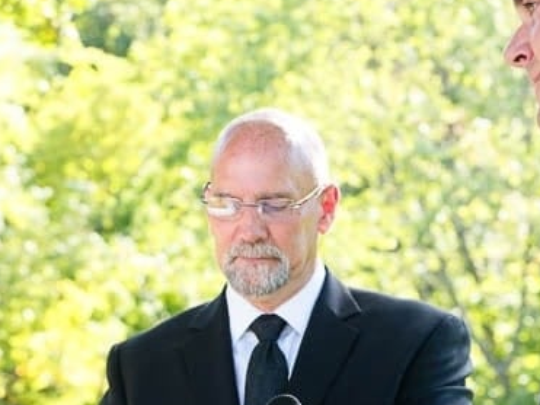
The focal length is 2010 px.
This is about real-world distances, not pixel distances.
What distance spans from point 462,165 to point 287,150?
13786 millimetres

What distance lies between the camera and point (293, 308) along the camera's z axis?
16.6ft

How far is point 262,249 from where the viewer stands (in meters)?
5.03

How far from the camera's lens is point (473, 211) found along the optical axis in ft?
61.1

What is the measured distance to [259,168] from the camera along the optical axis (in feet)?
16.7

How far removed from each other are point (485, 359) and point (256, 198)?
13832 millimetres

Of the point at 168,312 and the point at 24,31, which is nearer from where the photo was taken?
the point at 24,31

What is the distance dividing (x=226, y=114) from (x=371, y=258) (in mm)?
3892

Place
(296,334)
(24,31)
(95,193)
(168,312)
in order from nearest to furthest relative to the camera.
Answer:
(296,334)
(24,31)
(168,312)
(95,193)

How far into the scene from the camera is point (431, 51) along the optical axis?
19.9 meters

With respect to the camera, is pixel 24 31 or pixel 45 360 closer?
pixel 24 31

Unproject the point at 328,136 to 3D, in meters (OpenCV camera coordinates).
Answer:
(0.57, -0.64, 19.58)

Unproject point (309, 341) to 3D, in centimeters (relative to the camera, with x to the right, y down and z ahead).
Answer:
(10, 34, 494)

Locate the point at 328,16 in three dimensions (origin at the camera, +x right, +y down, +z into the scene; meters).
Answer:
(0.60, -1.90, 20.63)

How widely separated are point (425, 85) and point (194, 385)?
15.1m

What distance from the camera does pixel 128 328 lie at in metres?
19.0

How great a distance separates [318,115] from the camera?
19.7m

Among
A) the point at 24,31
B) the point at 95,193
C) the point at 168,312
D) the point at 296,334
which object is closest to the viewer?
the point at 296,334

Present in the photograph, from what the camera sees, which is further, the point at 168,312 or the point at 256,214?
the point at 168,312

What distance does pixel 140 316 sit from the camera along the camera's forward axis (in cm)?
1899

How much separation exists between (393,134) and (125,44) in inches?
505

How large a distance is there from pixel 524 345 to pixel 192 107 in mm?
5270

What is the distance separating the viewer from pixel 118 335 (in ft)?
60.7
